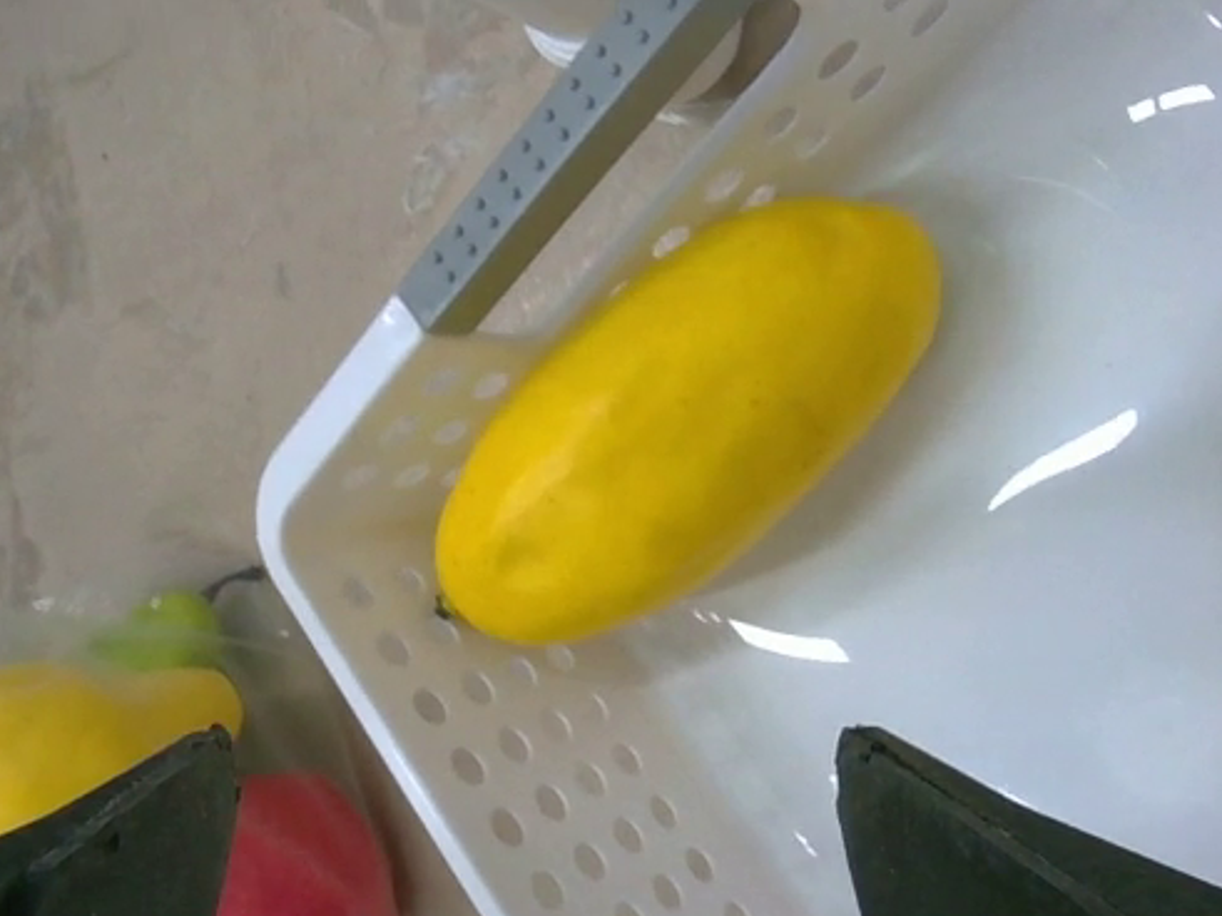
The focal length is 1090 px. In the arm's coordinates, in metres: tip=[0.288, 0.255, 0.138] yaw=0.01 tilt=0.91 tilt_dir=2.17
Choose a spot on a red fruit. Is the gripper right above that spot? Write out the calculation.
Red fruit: at (307, 912)
Going straight down, the gripper lands at: (848, 664)
Gap right in the image ≈ -0.128 m
Gap up in the image ≈ -0.073 m
Image right, in the arm's axes = (cos(yaw), sin(yaw)) = (cos(0.01), sin(0.01)) = (1.000, 0.010)
Image up, in the arm's axes = (-sin(yaw), cos(yaw)) = (-0.010, 1.000)
Move = gap right · image right + gap up · image up = -0.128 · (1.000, 0.010) + (-0.073) · (-0.010, 1.000) = (-0.127, -0.074) m
Target = tip + move = (0.288, 0.255) + (-0.127, -0.074) = (0.161, 0.181) m
Length of the move = √((-0.127)² + (-0.074)²) = 0.147 m
Lined up (within 0.02 m)? 0.147 ≥ 0.02, so no
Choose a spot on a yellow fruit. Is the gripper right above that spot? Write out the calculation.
Yellow fruit: at (725, 377)
Going straight down, the gripper lands at: (848, 664)
Gap right in the image ≈ -0.001 m
Gap up in the image ≈ 0.059 m
Image right, in the arm's axes = (cos(yaw), sin(yaw)) = (cos(0.01), sin(0.01)) = (1.000, 0.010)
Image up, in the arm's axes = (-sin(yaw), cos(yaw)) = (-0.010, 1.000)
Move = gap right · image right + gap up · image up = -0.001 · (1.000, 0.010) + 0.059 · (-0.010, 1.000) = (-0.002, 0.059) m
Target = tip + move = (0.288, 0.255) + (-0.002, 0.059) = (0.286, 0.314) m
Length of the move = √((-0.002)² + 0.059²) = 0.059 m
Lined up (within 0.02 m)? 0.059 ≥ 0.02, so no
